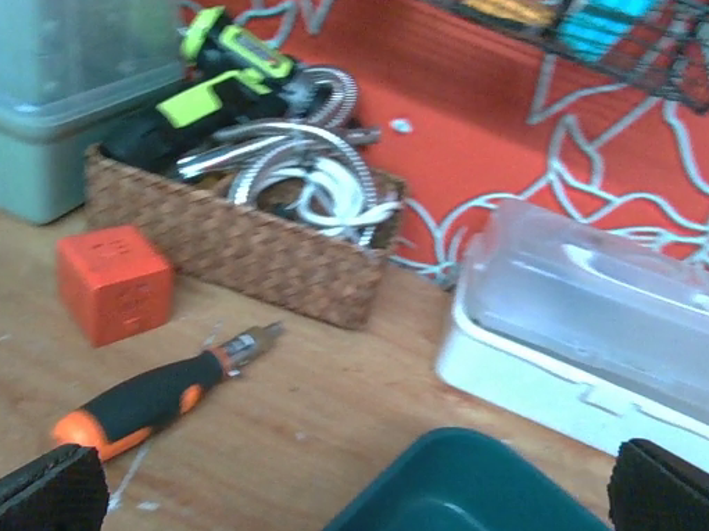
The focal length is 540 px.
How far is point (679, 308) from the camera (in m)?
0.403
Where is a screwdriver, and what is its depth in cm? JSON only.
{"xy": [142, 405], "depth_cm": 32.3}
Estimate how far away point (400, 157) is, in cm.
58.0
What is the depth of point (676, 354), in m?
0.398
